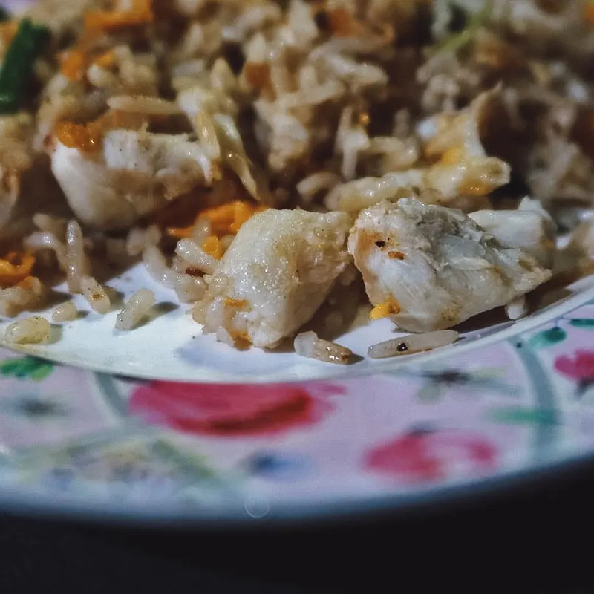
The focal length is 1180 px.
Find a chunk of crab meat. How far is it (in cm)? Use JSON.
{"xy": [436, 266], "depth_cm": 10.0}
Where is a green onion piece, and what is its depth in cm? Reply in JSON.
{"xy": [18, 67], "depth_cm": 12.5}
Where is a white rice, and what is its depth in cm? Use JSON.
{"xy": [412, 344], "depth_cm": 9.9}
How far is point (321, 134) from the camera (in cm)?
12.0
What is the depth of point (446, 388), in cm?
8.8
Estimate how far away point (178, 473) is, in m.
0.081
